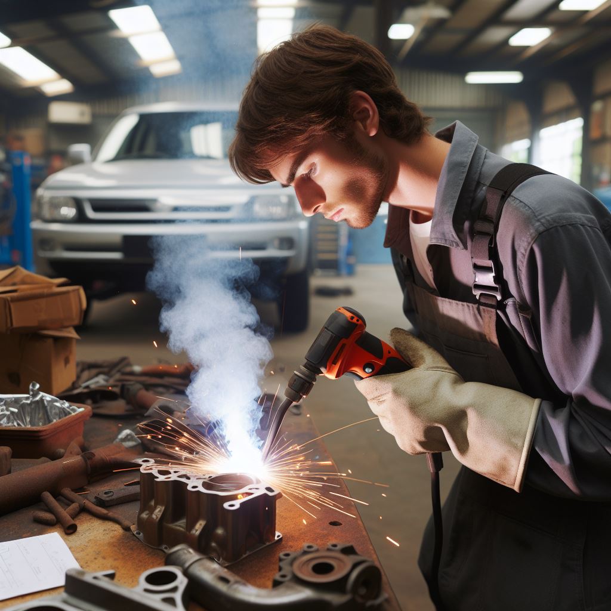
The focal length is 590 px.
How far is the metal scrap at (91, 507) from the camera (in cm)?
119.8
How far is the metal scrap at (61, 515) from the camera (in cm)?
117.0
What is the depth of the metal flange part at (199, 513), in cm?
105.7
